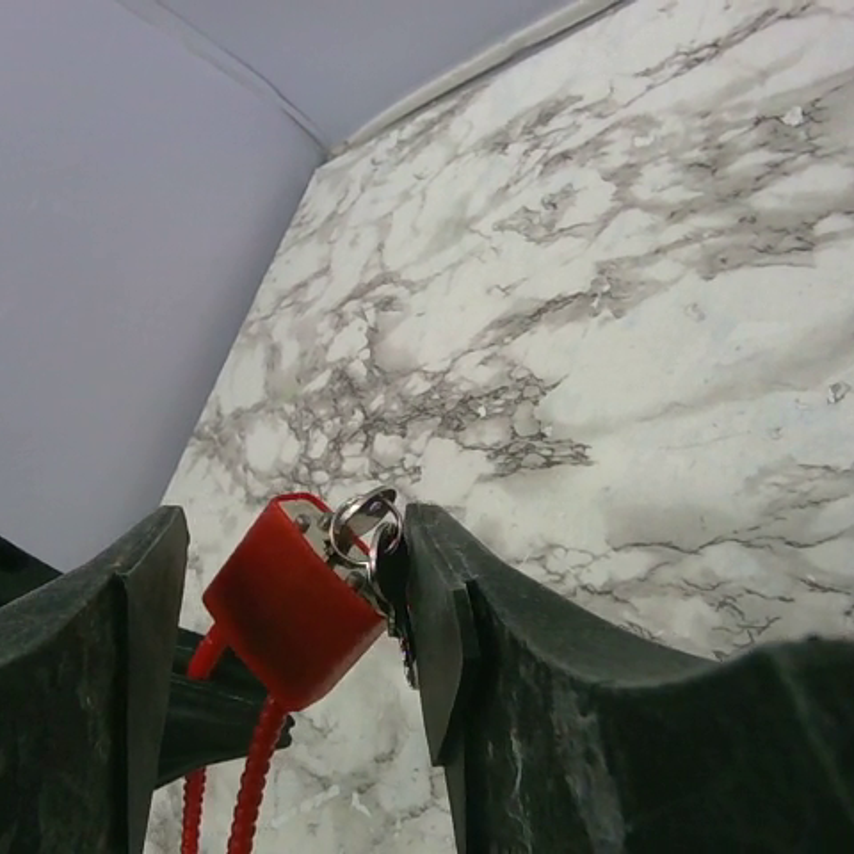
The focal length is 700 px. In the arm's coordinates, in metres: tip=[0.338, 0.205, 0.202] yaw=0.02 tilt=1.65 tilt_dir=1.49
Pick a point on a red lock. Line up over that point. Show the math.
Red lock: at (290, 618)
Spot straight below the gripper: (740, 734)
Error right in the image ≈ -0.003 m
Error up in the image ≈ -0.022 m, after correcting for the viewing angle (in raw pixels, the point is above the landing spot)
Image right, in the arm's axes = (cos(yaw), sin(yaw)) = (cos(0.02), sin(0.02)) = (1.000, 0.020)
Image up, in the arm's axes = (-sin(yaw), cos(yaw)) = (-0.020, 1.000)
Move = error right × image right + error up × image up = -0.003 × (1.000, 0.020) + (-0.022) × (-0.020, 1.000) = (-0.003, -0.022) m
Target = tip + move = (0.338, 0.205) + (-0.003, -0.022) = (0.335, 0.183) m
Distance to move = √((-0.003)² + (-0.022)²) = 0.022 m
Already lined up (within 0.02 m)? 0.022 ≥ 0.02, so no
